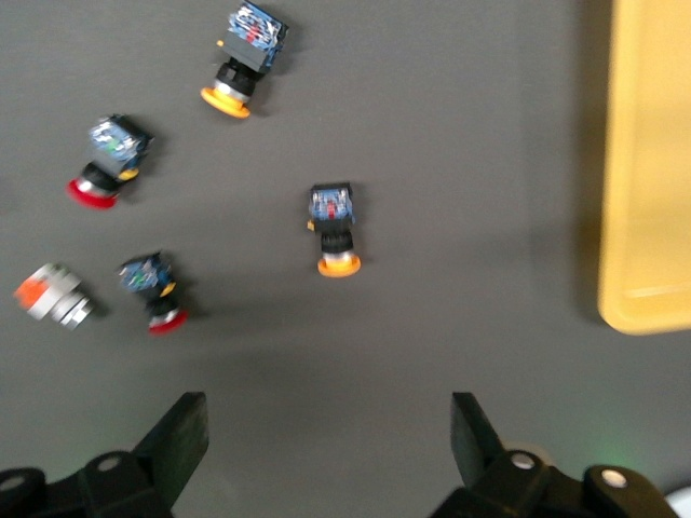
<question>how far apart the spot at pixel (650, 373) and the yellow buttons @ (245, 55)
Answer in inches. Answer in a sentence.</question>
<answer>A string stretched from the spot at pixel (650, 373) to the yellow buttons @ (245, 55) would measure 19.8 in.</answer>
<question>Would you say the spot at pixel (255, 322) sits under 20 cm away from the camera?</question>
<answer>No</answer>
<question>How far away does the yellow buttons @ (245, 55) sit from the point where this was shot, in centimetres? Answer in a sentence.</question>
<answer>From the lens, the yellow buttons @ (245, 55) is about 30.7 cm away.</answer>
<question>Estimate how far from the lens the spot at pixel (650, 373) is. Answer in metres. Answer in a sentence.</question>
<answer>The distance between the lens and the spot at pixel (650, 373) is 0.443 m.</answer>
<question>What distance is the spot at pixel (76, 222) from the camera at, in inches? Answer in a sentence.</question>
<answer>The spot at pixel (76, 222) sits 15.7 in from the camera.</answer>
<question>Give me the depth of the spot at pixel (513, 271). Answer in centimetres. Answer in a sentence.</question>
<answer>From where the picture was taken, the spot at pixel (513, 271) is about 39.8 cm away.</answer>
